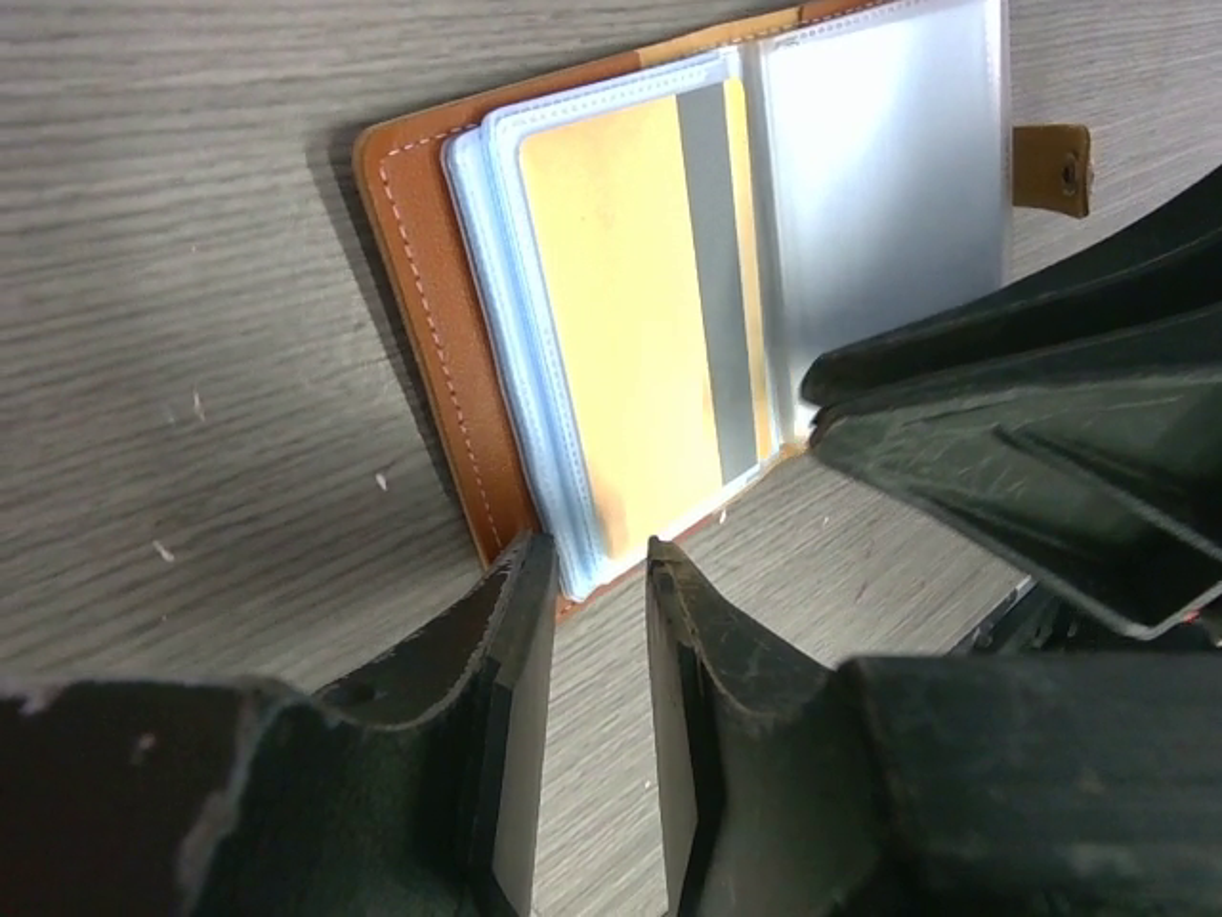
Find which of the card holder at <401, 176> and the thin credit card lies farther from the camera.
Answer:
The thin credit card, by depth.
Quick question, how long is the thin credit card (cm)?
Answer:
Approximately 8.6 cm.
